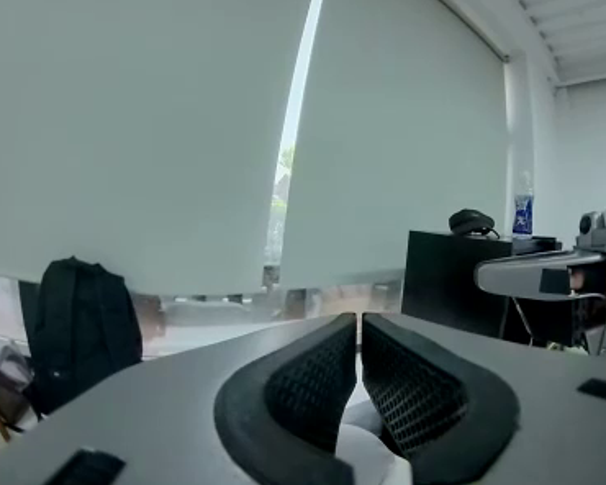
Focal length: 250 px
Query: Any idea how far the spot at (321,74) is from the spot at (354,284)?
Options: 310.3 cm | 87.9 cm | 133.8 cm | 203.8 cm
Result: 87.9 cm
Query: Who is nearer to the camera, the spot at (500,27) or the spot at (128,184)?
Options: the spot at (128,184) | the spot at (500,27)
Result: the spot at (128,184)
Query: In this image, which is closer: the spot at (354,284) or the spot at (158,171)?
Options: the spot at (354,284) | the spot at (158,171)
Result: the spot at (158,171)
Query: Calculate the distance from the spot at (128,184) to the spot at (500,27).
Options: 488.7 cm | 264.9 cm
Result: 264.9 cm
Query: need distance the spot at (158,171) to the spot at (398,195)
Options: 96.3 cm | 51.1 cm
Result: 96.3 cm
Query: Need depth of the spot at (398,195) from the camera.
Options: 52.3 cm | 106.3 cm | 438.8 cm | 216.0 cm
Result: 106.3 cm
